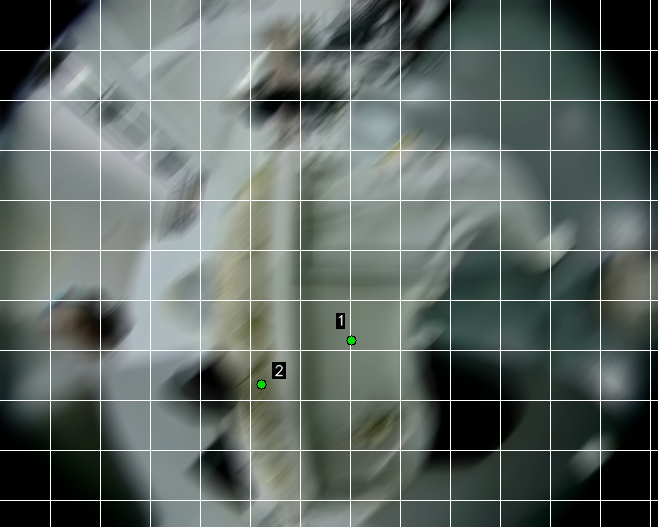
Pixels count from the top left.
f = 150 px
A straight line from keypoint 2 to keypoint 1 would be 4cm long.
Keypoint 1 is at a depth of 5cm.
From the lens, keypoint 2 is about 5cm away.
